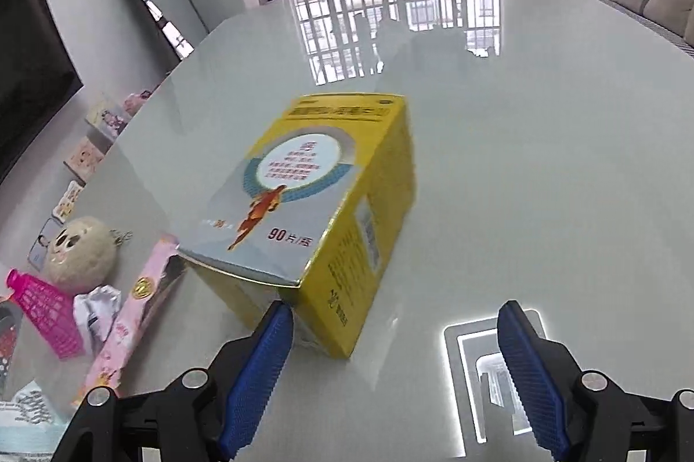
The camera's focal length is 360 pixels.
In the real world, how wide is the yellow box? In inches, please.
About 3.1 inches

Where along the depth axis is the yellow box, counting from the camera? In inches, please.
About 4.4 inches

